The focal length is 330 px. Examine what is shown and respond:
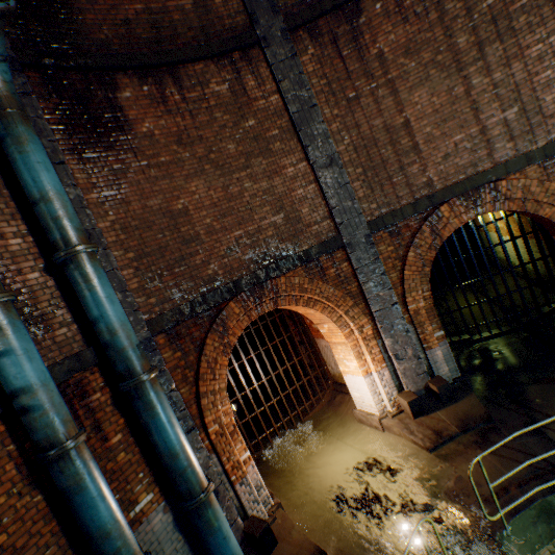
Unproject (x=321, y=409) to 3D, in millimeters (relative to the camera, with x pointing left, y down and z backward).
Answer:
(-1427, 4291, -10598)

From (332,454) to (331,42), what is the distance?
1006 centimetres

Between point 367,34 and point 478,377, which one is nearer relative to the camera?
point 367,34

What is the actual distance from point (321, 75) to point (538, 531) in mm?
9633

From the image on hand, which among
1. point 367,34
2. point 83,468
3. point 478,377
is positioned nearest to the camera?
point 83,468

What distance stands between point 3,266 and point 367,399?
787cm

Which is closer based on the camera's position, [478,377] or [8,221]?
[8,221]

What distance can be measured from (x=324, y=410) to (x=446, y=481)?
15.5 feet

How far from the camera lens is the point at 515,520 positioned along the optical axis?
4869 mm

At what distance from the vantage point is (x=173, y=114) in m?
7.19

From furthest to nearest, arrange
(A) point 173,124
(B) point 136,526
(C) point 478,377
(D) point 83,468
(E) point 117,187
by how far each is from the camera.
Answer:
(C) point 478,377 → (A) point 173,124 → (E) point 117,187 → (B) point 136,526 → (D) point 83,468

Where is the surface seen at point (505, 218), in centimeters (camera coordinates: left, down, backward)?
(-692, -178, -1000)

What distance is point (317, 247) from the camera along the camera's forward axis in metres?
7.89

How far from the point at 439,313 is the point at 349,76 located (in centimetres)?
766

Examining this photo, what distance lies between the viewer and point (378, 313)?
8017 mm

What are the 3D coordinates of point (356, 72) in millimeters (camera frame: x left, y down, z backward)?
(-1857, -4759, -7879)

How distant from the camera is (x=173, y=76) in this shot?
729 centimetres

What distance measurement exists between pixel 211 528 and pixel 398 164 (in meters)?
8.27

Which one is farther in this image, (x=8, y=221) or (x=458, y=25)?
(x=458, y=25)

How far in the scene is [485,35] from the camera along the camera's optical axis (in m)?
7.08

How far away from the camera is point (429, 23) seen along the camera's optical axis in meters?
7.41

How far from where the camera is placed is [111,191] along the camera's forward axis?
6238 millimetres

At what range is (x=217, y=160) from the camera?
7448mm
